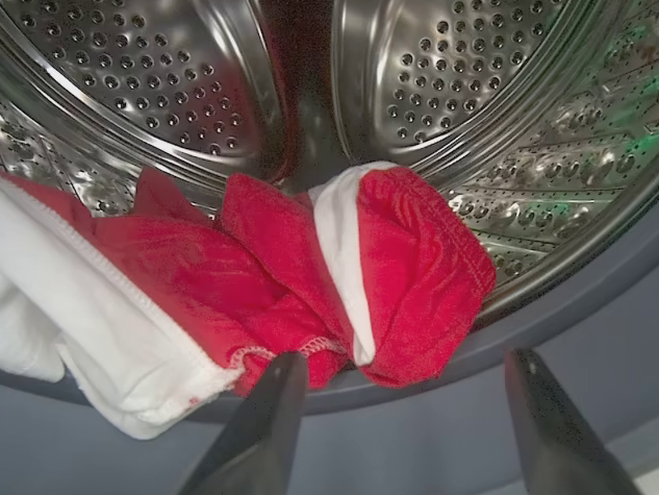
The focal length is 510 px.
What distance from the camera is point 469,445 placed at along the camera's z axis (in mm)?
166

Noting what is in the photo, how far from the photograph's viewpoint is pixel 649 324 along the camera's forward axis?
132mm

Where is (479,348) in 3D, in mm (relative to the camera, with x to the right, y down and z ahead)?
(58, 40, 189)

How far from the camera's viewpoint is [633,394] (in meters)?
0.127

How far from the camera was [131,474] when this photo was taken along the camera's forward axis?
18.2cm

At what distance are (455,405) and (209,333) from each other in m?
0.091

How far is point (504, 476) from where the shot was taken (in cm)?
15.0

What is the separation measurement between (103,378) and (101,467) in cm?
3.3

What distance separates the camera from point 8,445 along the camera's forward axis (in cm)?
17.9

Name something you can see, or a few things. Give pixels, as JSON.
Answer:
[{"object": "red garment", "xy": [406, 271]}]

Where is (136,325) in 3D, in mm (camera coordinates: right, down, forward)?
(-63, 27, 177)

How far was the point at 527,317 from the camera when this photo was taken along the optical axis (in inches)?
7.04

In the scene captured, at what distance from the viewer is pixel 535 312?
0.583 ft
